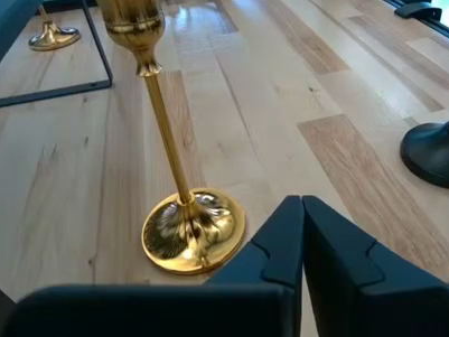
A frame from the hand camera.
Question: Is the short matte black holder @ x=448, y=153 farther than 0.51 meters from the gripper's fingertips by straight-line distance?
Answer: Nope.

Question: With the gripper fixed, is moving the tall gold holder @ x=194, y=226 to the right what it would take to align them?
Answer: Yep.

Question: To increase the distance from the tall gold holder @ x=194, y=226, which vertical direction in the image should the gripper take?
Answer: Up.

